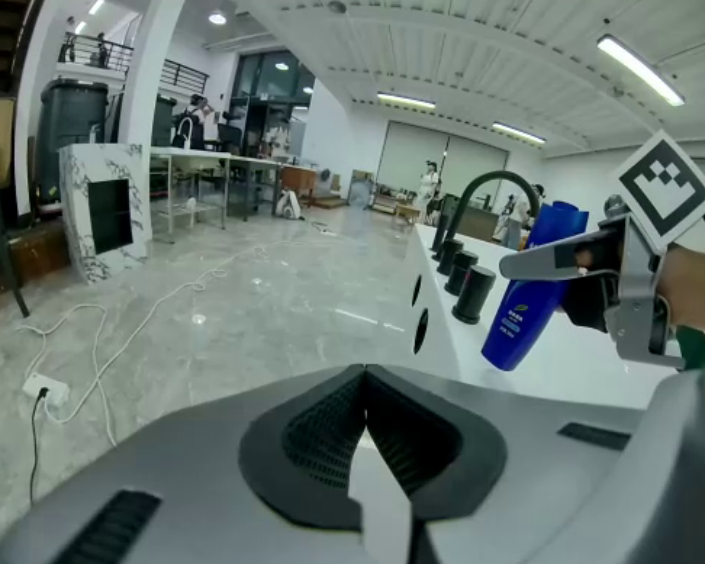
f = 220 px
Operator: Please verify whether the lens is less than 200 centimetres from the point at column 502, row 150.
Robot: Nope
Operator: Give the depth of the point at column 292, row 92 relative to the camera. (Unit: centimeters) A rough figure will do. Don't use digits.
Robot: Three hundred eighty-seven centimetres
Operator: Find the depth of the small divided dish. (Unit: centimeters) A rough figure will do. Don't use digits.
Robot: Can't see any small divided dish
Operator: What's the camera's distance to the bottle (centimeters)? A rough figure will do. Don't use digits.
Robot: Seventeen centimetres
